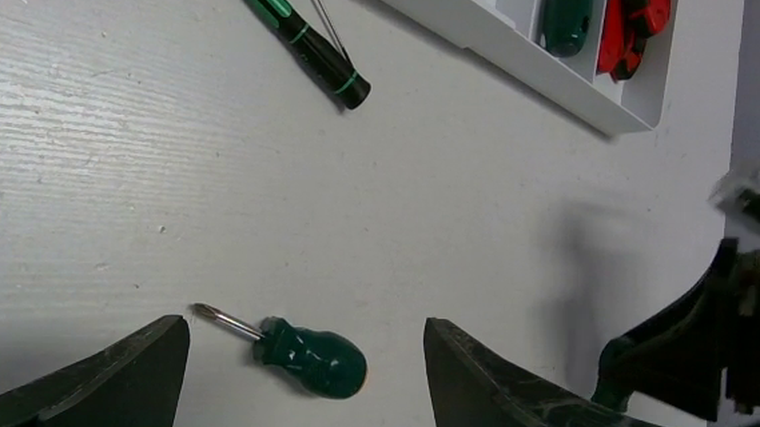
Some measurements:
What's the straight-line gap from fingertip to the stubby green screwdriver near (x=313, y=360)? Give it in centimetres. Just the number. 11.8
